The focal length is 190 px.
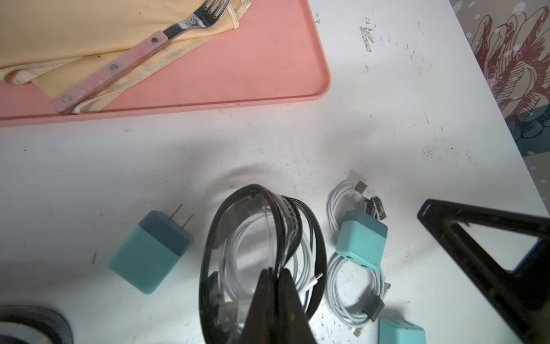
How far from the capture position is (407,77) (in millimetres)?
326

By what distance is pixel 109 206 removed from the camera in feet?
0.55

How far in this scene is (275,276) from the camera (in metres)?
0.09

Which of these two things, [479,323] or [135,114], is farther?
[479,323]

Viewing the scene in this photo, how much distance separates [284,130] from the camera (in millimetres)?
234

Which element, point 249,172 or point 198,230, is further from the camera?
point 249,172

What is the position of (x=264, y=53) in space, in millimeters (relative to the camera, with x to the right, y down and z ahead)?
(-11, -137, 246)

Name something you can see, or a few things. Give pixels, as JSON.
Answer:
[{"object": "adapter-on-cable", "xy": [361, 238]}, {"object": "case", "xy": [213, 238]}]

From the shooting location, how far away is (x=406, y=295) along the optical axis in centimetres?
23.4

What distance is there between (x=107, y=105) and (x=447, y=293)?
0.44m

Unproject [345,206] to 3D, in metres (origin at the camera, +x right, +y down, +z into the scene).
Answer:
(0.088, 0.044, 0.236)

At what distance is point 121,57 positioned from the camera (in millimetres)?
182

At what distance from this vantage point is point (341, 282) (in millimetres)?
213

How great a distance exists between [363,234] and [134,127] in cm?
24.7

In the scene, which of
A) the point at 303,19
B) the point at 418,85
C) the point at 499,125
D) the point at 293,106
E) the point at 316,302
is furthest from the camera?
the point at 499,125

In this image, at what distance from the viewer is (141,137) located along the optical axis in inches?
7.33

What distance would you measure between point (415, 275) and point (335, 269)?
119 mm

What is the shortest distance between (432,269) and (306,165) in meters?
0.21
